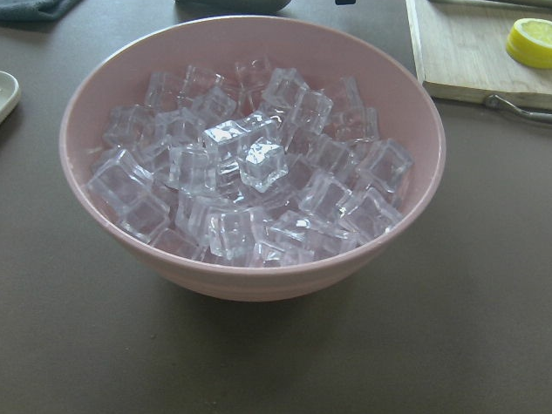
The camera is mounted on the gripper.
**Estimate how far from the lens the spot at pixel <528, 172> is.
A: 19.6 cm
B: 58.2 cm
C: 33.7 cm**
C: 33.7 cm

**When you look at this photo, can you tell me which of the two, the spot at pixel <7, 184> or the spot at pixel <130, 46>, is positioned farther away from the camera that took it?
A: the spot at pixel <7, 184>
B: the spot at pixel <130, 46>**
A: the spot at pixel <7, 184>

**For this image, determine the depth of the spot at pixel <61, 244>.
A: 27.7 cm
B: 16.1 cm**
A: 27.7 cm

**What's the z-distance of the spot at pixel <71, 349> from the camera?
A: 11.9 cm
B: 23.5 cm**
B: 23.5 cm

